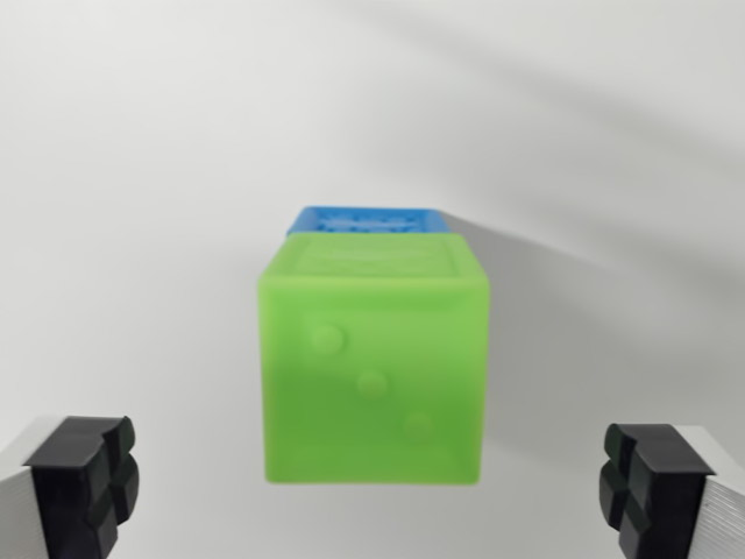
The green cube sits 13.5 centimeters from the camera.
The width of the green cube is 5.2 centimeters.
